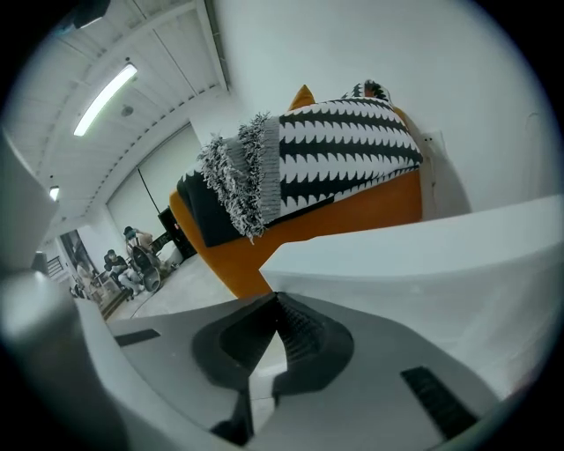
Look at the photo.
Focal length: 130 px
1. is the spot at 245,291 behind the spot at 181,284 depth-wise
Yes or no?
no
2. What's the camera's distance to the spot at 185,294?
38.0 in
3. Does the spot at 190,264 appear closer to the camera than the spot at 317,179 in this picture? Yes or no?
no
